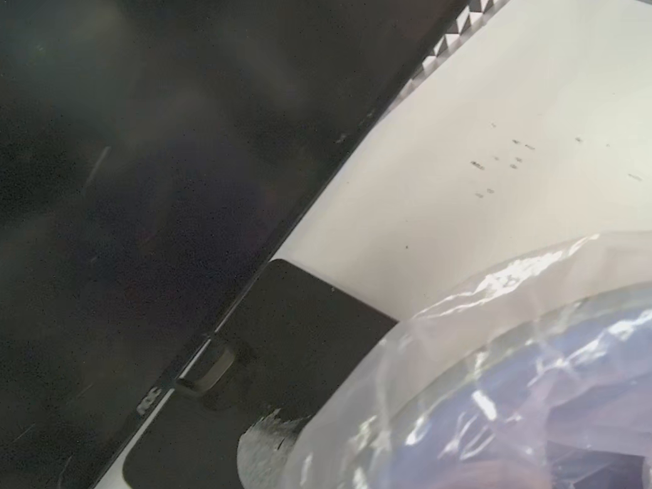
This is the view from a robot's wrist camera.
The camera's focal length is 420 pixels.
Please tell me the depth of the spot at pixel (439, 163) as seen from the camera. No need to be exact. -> 48 centimeters
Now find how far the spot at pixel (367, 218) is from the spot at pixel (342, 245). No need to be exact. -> 4 centimeters
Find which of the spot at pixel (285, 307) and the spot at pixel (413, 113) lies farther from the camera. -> the spot at pixel (413, 113)
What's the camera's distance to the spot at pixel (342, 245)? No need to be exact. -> 47 centimeters
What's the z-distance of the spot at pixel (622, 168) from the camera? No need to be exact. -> 39 centimeters
